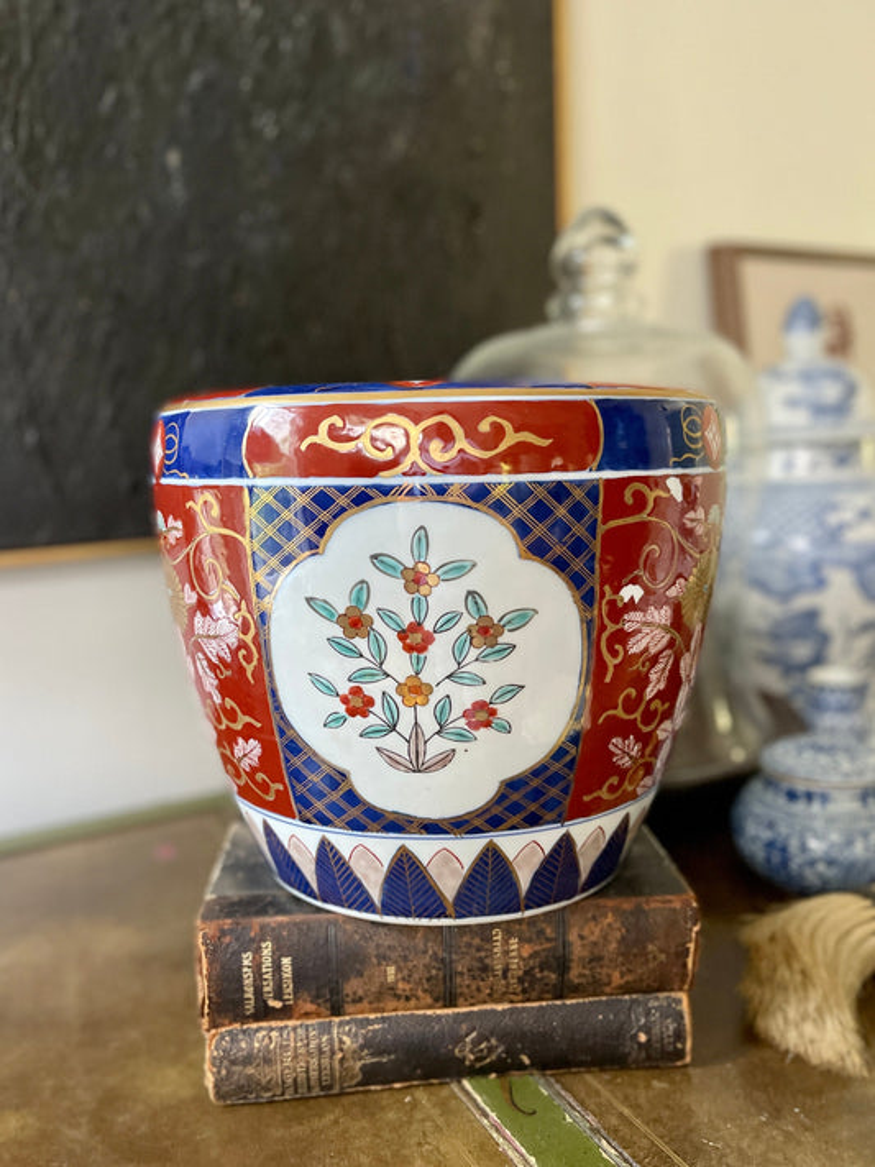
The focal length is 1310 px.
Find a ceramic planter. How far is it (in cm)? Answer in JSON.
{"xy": [440, 624], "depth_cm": 52.8}
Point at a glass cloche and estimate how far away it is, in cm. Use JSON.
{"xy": [673, 361], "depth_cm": 88.0}
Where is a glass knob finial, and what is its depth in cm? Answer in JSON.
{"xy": [591, 265], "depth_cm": 87.8}
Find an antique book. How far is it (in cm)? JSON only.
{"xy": [434, 961], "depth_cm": 58.7}
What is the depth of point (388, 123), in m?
0.94
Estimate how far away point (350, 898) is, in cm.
59.1
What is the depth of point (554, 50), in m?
1.01
